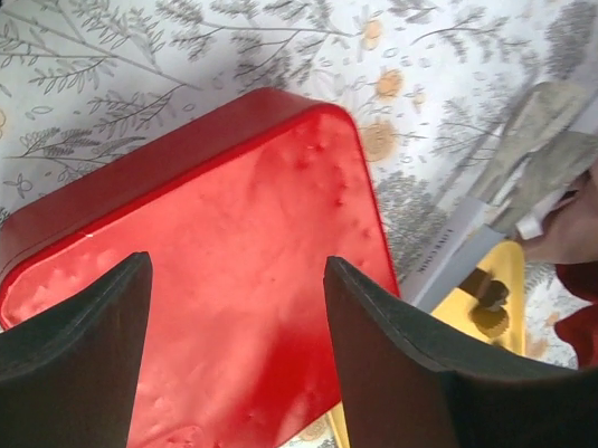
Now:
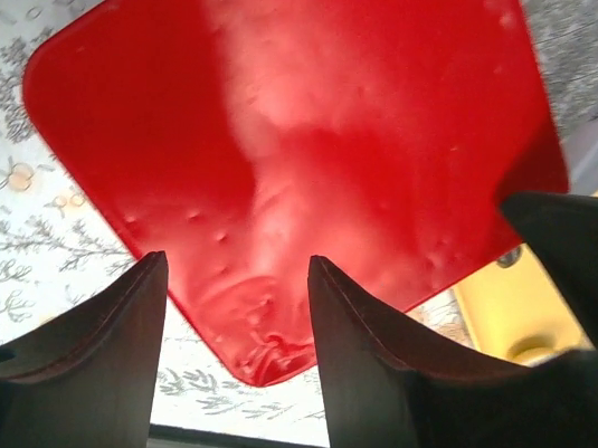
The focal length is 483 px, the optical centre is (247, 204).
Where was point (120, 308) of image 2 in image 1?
on the gripper
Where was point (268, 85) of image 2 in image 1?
[205, 283]
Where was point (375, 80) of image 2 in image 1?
[282, 275]
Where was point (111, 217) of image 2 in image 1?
hidden
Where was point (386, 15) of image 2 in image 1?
[293, 231]
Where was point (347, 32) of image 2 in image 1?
[265, 244]
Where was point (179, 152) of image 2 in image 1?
hidden
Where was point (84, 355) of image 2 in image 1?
on the gripper
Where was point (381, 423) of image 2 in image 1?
on the gripper
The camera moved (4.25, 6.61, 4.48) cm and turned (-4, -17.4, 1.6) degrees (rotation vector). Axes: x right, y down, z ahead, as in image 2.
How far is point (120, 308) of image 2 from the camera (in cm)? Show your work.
Match in image 1: it moves with the camera, so can't triangulate
Estimated depth ≈ 9.7 cm
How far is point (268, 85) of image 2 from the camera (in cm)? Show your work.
Match in image 1: (205, 283)
Lens distortion: small
With the camera's turn undone = (205, 283) rotated by (4, 17.4, -1.6) degrees = (355, 249)
Parallax in y = 249 − 85 = 164 px
Pixels from centre = 249 − 204 = 45 px
Depth = (focal length × move down − pixels from centre × move ahead) / parallax = (483 × 6.61 − 45 × 4.48) / 164 = (3192.63 − 201.6) / 164 = 2991.03 / 164 = 18.2 cm
